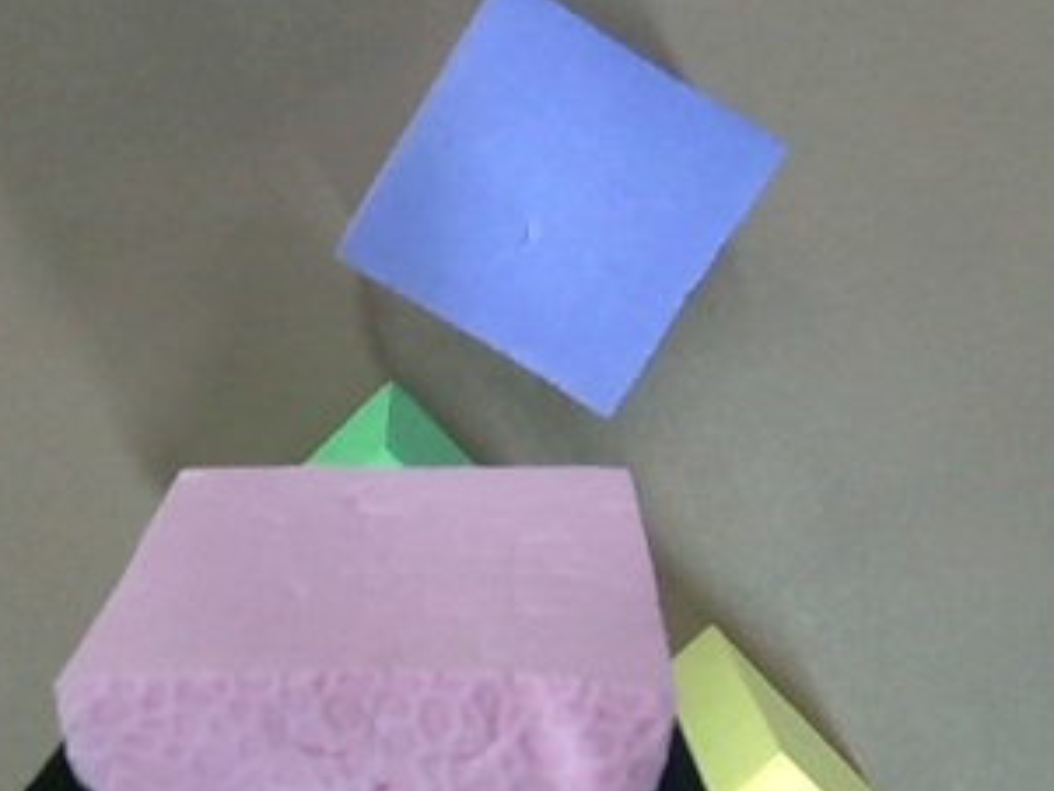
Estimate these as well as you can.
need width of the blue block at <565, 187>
About 5.9 cm.

